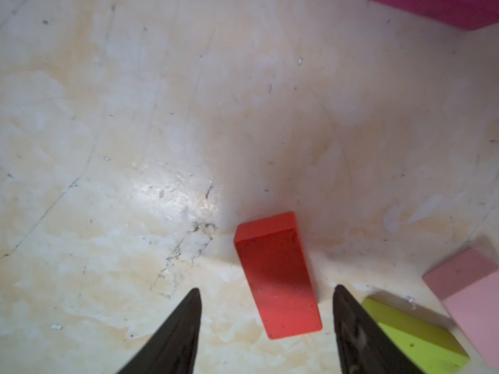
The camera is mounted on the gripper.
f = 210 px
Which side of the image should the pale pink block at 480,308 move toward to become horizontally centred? left
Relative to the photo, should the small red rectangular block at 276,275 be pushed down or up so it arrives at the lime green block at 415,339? down
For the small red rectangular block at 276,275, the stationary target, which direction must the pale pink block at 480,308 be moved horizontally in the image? left
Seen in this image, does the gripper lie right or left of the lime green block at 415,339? left
